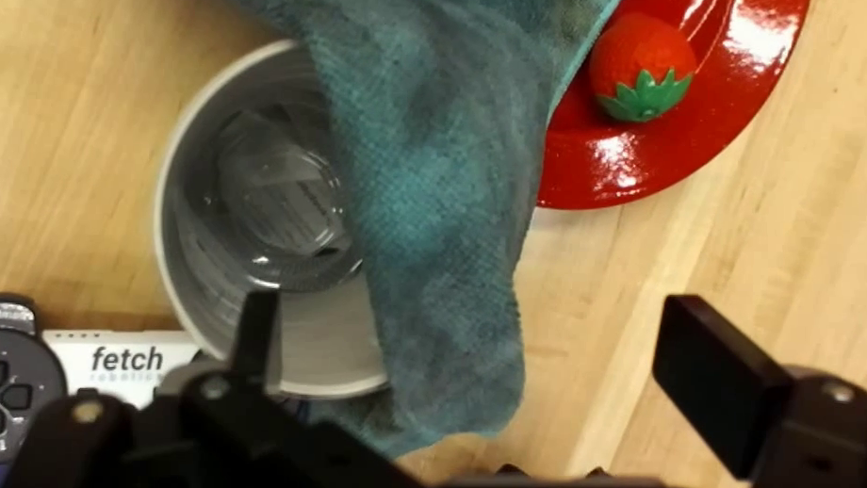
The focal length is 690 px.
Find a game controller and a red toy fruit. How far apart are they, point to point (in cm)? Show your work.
Game controller: pixel (7, 367), depth ≈ 24.2 cm
Red toy fruit: pixel (643, 56), depth ≈ 30.0 cm
Offset in the image plane ≈ 27.7 cm
Depth offset = 30.0 − 24.2 = 5.8 cm
Distance = √(offset in the image plane² + depth offset²) = √(27.7² + 5.8²) = 28.3 cm
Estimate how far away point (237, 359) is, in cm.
12.5
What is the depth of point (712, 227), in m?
0.37
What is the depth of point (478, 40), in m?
0.21
